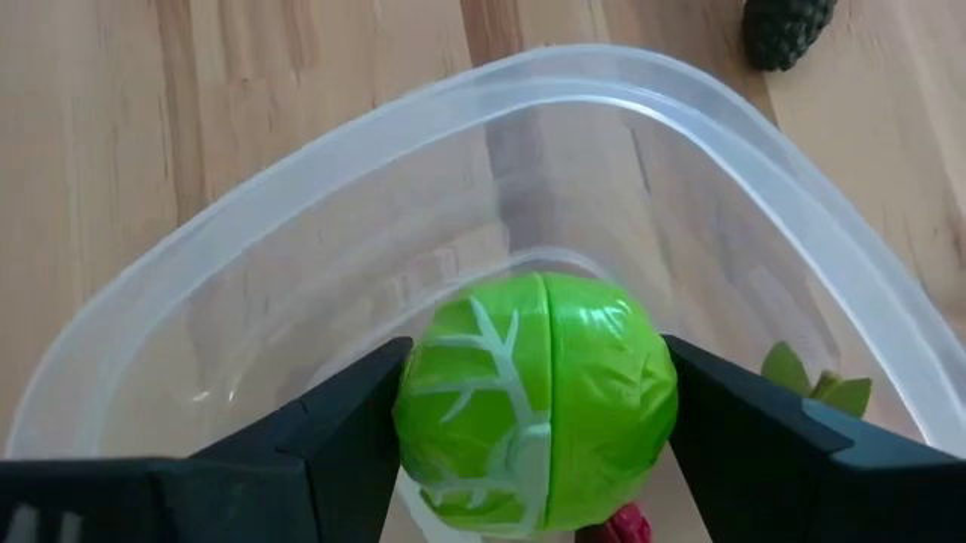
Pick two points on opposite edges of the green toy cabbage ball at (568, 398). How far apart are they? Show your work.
True size ≈ 4.7 cm
Edges: (396, 425), (675, 382)
Size in the image = √((675 − 396)² + (425 − 382)²) = 282 px
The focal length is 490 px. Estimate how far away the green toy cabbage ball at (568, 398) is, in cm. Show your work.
Distance = focal length × true size ÷ size in the image = 490 × 4.7 ÷ 282 = 8.2 cm
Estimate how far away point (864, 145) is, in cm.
14.1
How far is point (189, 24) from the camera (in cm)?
15.2
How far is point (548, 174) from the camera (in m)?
0.142
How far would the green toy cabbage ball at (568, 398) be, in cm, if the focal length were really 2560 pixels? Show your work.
Distance = focal length × true size ÷ size in the image = 2560 × 4.7 ÷ 282 = 42.7 cm
